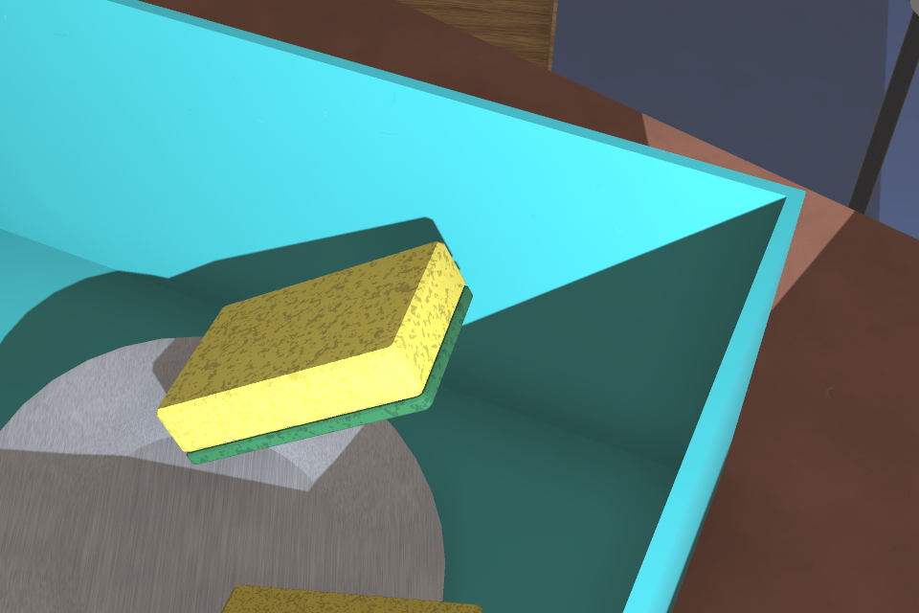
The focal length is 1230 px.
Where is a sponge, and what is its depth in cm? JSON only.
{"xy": [320, 356], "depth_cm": 44.3}
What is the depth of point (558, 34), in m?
2.300
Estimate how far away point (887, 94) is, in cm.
167.9
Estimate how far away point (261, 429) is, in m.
0.461
